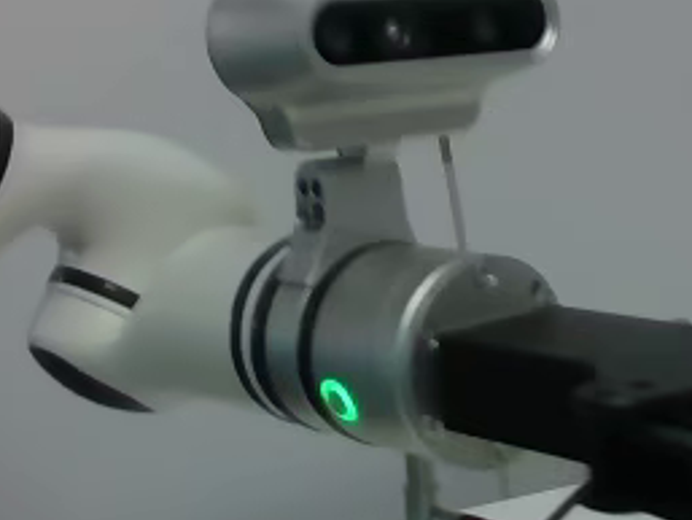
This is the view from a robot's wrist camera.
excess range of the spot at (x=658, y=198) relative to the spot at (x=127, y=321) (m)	0.32
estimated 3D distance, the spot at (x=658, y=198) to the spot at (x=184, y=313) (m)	0.41
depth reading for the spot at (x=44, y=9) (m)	0.83
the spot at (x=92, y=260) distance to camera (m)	0.58
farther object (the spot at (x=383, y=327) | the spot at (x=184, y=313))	spot at (x=184, y=313)
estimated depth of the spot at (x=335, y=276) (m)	0.49
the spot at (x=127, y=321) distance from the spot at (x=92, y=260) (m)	0.03
